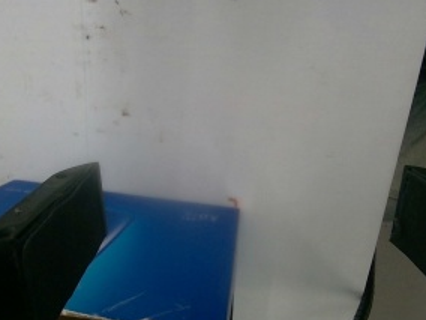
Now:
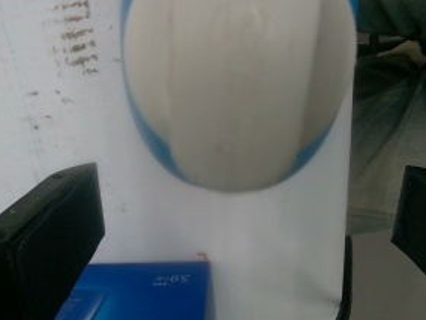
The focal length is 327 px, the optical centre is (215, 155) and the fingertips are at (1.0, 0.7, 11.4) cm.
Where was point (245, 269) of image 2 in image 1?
[274, 225]
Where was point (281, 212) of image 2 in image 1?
[325, 168]
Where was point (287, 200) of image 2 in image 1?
[334, 155]
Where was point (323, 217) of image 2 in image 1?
[367, 182]
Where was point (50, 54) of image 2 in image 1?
out of view
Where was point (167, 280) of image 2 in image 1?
[196, 216]
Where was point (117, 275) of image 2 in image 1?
[145, 204]
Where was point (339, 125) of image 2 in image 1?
[403, 81]
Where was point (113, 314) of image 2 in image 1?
[137, 239]
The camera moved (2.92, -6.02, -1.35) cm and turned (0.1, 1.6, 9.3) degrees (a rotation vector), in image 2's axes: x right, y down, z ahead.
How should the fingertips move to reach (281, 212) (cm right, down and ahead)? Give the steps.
Match in image 1: (325, 168)
Lens distortion: small
Without the rotation = (325, 168) rotated by (-0.1, -1.6, -9.3) degrees = (316, 151)
Shift in y = 151 - 212 = -61 px
Pixels from centre = 151 - 155 = -4 px
Depth = (focal length * move down - pixels from centre * move ahead) / shift = (327 * (-6.02) - (-4) * (-1.35)) / (-61) = (-1968.54 - 5.4) / (-61) = -1973.94 / (-61) = 32.4 cm
Right of the camera = (x - centre x) * depth / focal length = (281 - 215) * 32.4 / 327 = 6.5 cm
Down from the camera = (y - centre y) * depth / focal length = (212 - 155) * 32.4 / 327 = 5.6 cm
Offset = (right, down, depth) - fingertips = (6.5, 5.6, 32.4) - (1.0, 0.7, 11.4) = (5.5, 4.9, 21.0) cm
Between the fingers? no
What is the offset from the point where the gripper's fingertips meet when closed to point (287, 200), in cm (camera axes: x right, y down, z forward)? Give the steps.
Match in image 1: (334, 155)
Lens distortion: small
Without the rotation = (334, 155) rotated by (-0.1, -1.6, -9.3) degrees = (322, 137)
Shift in y = 137 - 200 = -63 px
Pixels from centre = 137 - 155 = -18 px
Depth = (focal length * move down - pixels from centre * move ahead) / shift = (327 * (-6.02) - (-18) * (-1.35)) / (-63) = (-1968.54 - 24.3) / (-63) = -1992.84 / (-63) = 31.6 cm
Right of the camera = (x - centre x) * depth / focal length = (287 - 215) * 31.6 / 327 = 7.0 cm
Down from the camera = (y - centre y) * depth / focal length = (200 - 155) * 31.6 / 327 = 4.3 cm
Offset = (right, down, depth) - fingertips = (7.0, 4.3, 31.6) - (1.0, 0.7, 11.4) = (6.0, 3.6, 20.2) cm
Between the fingers? no
